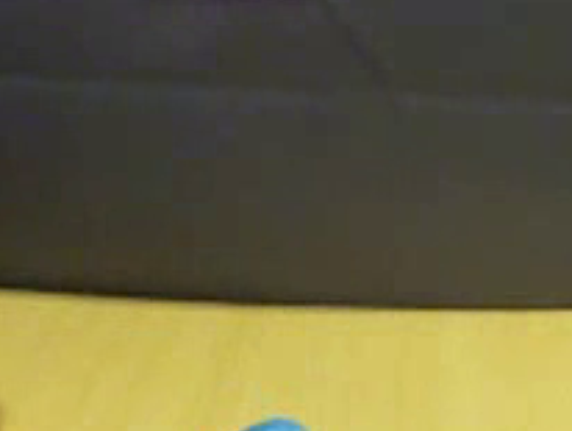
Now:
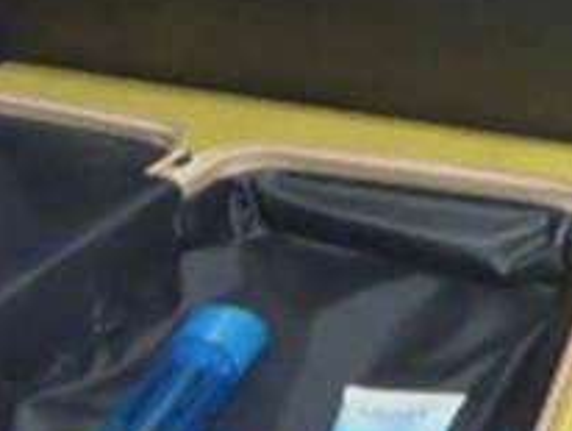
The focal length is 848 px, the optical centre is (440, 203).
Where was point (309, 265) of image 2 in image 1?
out of view
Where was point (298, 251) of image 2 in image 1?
out of view
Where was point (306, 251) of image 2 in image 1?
out of view
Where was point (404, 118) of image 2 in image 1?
out of view
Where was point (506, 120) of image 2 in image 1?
out of view
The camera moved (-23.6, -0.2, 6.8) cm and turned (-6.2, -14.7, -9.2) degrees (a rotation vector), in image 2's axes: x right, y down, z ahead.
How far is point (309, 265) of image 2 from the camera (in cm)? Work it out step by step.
In image 1: out of view, so can't triangulate
Depth by eye: about 41.7 cm
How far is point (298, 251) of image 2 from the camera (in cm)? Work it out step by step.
In image 1: out of view, so can't triangulate
Depth by eye: about 42.6 cm
